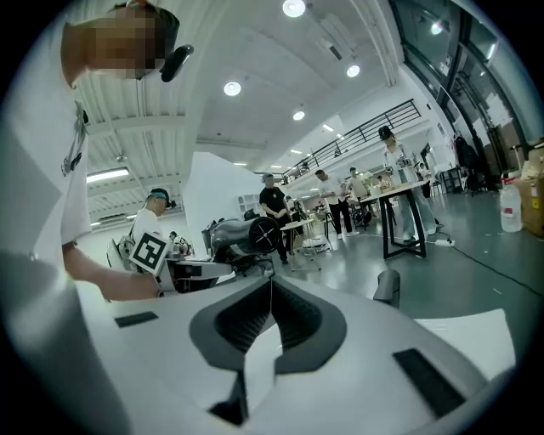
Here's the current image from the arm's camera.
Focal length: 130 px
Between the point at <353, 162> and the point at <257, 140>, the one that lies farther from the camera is the point at <257, 140>.
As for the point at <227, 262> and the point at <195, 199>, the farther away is the point at <195, 199>.
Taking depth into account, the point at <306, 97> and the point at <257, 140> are 11.8 ft apart.
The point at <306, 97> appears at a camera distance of 14.9 ft.
